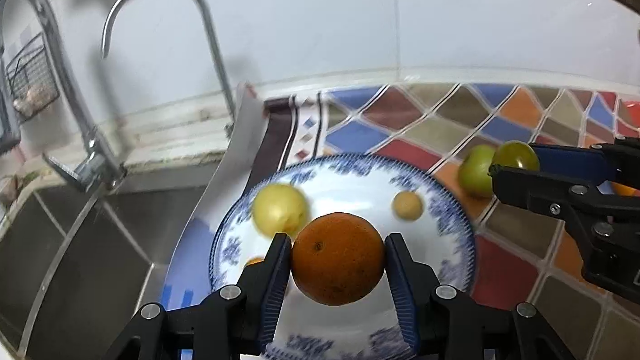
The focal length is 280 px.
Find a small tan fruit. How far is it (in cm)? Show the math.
Pixel: (407, 205)
Endpoints: (391, 204), (423, 207)
Size in the image = sqrt((423 - 391)^2 + (207 - 204)^2) = 32 px
Actual size ≈ 2.8 cm
Distance from the camera = focal length * actual size / size in the image = 280 * 2.8 / 32 = 24.5 cm
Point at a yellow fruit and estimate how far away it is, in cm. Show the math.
Pixel: (281, 208)
Endpoints: (250, 214), (308, 205)
Size in the image = sqrt((308 - 250)^2 + (214 - 205)^2) = 59 px
Actual size ≈ 4.8 cm
Distance from the camera = focal length * actual size / size in the image = 280 * 4.8 / 59 = 22.8 cm
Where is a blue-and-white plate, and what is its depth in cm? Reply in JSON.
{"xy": [454, 224], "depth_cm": 21.5}
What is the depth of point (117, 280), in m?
0.226
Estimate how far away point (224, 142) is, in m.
0.391
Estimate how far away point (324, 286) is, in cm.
10.3
